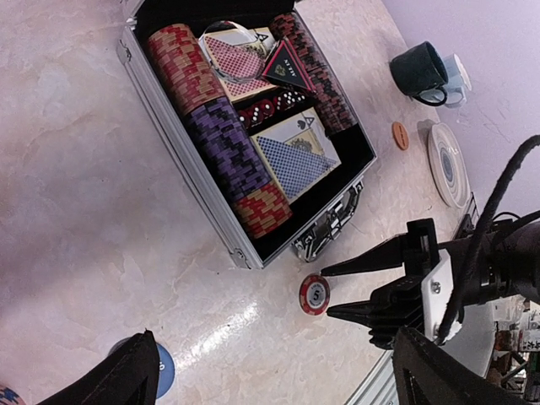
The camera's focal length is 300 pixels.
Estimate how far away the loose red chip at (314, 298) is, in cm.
29.3
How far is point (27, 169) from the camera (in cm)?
14.8
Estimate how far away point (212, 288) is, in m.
0.217
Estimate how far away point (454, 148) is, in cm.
58.3
